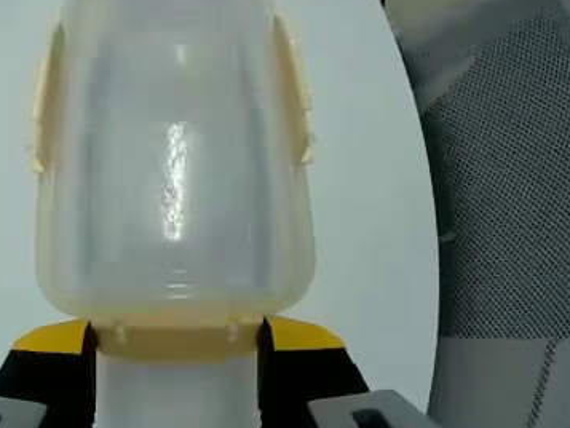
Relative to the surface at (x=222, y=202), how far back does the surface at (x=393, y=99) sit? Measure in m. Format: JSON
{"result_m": 0.09}
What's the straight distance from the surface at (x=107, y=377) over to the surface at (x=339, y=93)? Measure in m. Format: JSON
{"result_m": 0.24}
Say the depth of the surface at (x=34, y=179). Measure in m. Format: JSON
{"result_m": 0.17}
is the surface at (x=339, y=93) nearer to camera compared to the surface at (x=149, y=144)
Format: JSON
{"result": false}
